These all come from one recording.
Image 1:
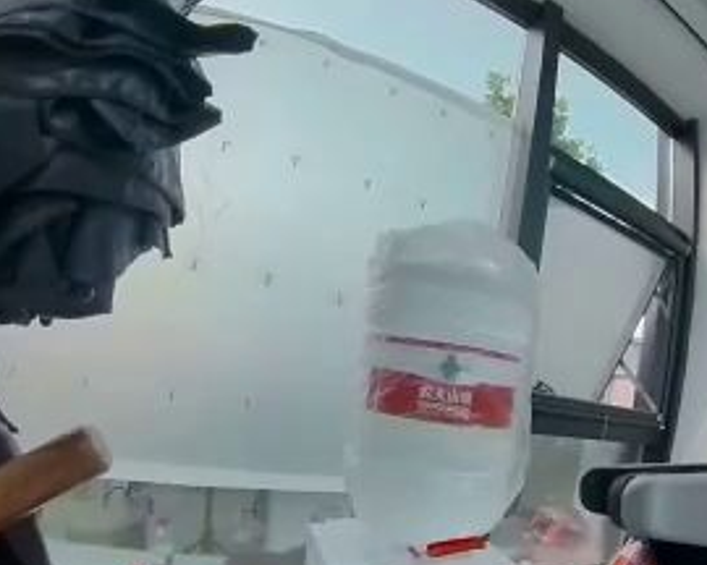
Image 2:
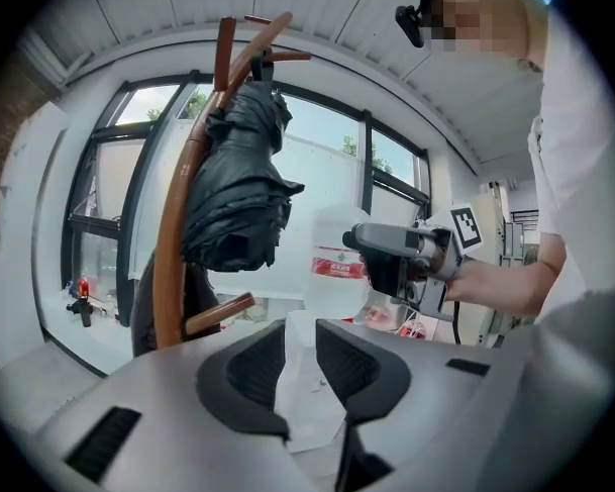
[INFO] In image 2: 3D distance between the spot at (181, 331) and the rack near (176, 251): 8.3 cm
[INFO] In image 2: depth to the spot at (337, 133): 119.0 cm
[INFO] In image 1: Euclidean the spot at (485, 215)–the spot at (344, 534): 98.0 cm
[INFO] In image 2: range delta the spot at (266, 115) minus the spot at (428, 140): -114.9 cm
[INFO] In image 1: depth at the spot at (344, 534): 54.0 cm
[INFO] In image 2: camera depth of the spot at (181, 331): 11.2 cm
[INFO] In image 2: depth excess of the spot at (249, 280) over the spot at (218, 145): 87.7 cm
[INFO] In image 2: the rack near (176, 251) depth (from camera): 10.9 cm
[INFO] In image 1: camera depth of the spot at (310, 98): 111.6 cm
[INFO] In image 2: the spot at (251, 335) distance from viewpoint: 8.1 cm
